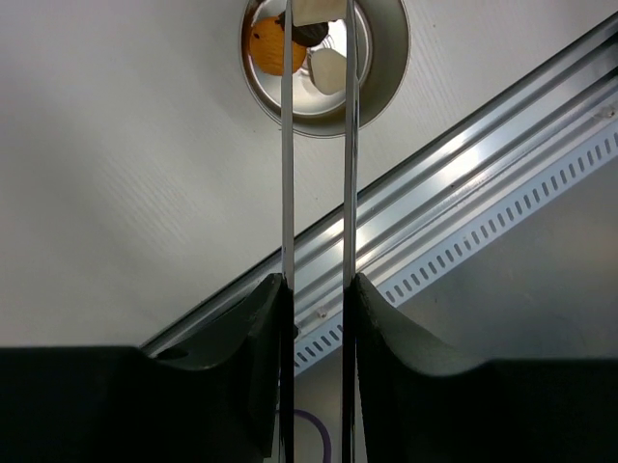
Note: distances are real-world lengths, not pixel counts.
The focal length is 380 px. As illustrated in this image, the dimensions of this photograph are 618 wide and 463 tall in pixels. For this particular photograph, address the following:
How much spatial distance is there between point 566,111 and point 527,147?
0.160 feet

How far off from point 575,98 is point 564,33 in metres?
0.063

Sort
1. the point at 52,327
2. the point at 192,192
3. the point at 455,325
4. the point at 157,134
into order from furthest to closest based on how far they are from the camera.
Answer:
the point at 455,325, the point at 52,327, the point at 192,192, the point at 157,134

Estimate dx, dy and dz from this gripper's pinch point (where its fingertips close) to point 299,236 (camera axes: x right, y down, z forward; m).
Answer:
(-0.015, -0.015, 0.218)

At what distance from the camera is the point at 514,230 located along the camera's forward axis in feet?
1.345

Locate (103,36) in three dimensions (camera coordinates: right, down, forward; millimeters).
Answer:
(-153, -143, 271)

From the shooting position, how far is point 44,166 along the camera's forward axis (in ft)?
0.978

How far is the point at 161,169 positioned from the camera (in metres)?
0.317

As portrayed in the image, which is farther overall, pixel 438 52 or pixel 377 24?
pixel 438 52

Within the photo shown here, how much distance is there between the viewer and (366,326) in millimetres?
91

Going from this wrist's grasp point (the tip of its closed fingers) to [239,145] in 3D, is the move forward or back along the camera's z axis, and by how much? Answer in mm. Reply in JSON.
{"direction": "forward", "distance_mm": 172}

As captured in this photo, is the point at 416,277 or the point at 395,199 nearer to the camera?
the point at 395,199

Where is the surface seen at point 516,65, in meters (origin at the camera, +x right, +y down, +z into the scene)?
(0.184, -0.152, 0.339)

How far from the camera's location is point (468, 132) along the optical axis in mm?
356

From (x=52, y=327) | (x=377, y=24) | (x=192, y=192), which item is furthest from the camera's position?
(x=52, y=327)

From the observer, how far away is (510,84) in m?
0.346

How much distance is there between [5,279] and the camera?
327 mm

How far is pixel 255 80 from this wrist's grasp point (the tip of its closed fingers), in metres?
0.207

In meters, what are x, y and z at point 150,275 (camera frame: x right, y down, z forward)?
(-0.153, 0.041, 0.351)

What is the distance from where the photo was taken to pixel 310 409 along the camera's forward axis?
462 millimetres

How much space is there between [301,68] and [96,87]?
6.22 inches

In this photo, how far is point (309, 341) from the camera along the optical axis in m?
0.414

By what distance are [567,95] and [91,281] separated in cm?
48.2

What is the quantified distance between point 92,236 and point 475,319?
1.371 feet

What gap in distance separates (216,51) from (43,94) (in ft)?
0.434

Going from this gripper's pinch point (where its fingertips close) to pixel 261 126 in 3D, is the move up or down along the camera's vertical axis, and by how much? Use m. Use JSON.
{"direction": "up", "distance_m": 0.108}

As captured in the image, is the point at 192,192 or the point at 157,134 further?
the point at 192,192
